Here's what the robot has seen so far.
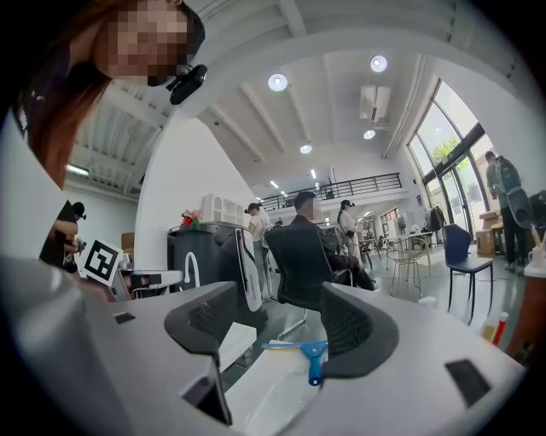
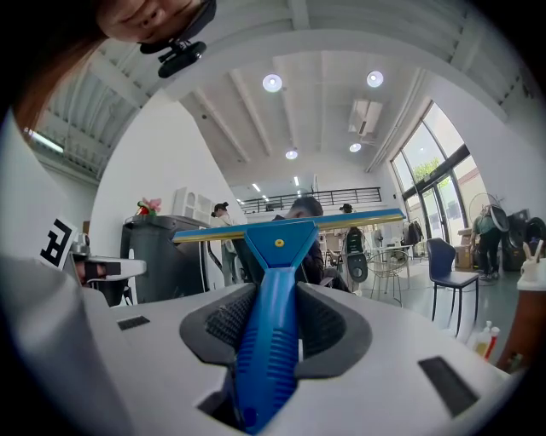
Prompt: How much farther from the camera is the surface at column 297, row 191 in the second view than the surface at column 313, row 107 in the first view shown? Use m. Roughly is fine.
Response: 2.5m

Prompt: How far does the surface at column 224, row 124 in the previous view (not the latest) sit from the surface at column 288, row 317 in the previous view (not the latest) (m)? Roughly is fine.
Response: 6.6m

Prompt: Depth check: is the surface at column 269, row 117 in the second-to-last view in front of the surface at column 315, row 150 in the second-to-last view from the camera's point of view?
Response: yes

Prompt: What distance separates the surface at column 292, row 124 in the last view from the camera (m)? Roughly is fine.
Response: 4.9m

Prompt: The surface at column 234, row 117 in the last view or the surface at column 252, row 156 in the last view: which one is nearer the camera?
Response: the surface at column 234, row 117 in the last view

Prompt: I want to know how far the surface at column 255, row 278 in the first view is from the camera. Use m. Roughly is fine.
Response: 1.2m

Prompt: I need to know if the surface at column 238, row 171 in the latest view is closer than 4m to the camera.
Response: no

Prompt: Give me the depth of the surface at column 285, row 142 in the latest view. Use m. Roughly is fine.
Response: 6.1m

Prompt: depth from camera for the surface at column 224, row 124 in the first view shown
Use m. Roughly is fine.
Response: 4.6m

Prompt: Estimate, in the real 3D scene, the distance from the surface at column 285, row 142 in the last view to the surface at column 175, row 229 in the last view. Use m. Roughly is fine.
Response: 6.9m

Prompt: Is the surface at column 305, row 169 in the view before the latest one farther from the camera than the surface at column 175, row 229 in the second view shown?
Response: yes

